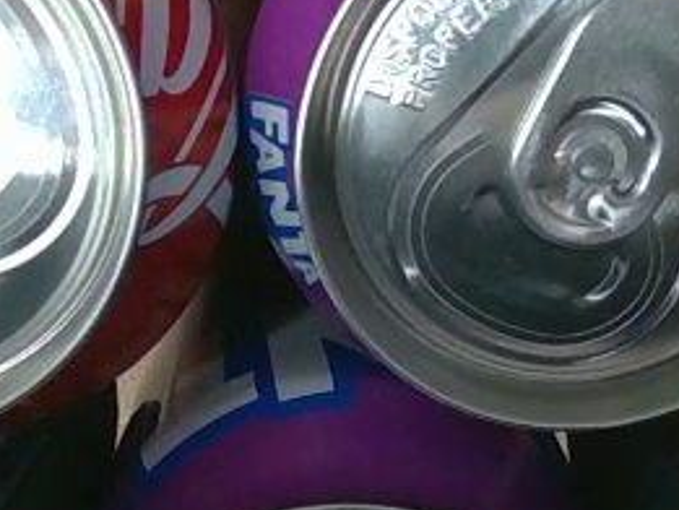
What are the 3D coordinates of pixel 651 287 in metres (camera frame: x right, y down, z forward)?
(0.030, 0.003, 0.096)

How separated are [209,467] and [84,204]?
4.1 cm

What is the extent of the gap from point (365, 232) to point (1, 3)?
3.8cm

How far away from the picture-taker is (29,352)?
0.088 metres

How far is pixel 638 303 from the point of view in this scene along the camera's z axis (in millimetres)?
97

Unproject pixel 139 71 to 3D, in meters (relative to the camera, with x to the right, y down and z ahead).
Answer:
(-0.017, -0.016, 0.087)

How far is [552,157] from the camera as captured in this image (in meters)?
0.091

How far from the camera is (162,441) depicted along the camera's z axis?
122mm

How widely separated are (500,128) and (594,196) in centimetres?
1.1

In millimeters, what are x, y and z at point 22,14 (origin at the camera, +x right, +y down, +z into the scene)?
(-25, -19, 80)

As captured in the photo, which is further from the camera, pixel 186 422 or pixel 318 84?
pixel 186 422

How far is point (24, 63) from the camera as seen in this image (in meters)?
0.081

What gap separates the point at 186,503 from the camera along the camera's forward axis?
11.2 cm

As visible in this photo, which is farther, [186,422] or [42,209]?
[186,422]

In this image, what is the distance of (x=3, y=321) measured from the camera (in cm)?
8.8

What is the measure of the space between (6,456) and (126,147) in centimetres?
3.6

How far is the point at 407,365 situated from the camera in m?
0.100

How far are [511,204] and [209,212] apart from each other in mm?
30

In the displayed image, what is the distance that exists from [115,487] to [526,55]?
0.072 meters

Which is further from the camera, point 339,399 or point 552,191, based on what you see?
point 339,399

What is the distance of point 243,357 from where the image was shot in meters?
0.125
